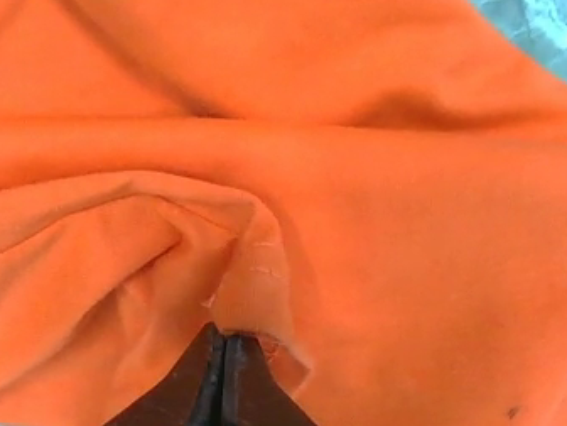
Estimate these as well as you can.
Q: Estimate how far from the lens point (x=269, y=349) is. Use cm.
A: ~15.3 cm
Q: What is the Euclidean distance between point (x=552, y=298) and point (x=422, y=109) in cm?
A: ~5.9 cm
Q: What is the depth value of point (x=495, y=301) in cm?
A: ~17.4 cm
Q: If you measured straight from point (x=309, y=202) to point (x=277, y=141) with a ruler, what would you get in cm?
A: ~1.6 cm
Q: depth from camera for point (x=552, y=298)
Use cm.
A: ~17.3 cm
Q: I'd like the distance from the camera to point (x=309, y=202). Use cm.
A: ~16.0 cm
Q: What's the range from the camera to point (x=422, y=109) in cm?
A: ~16.9 cm
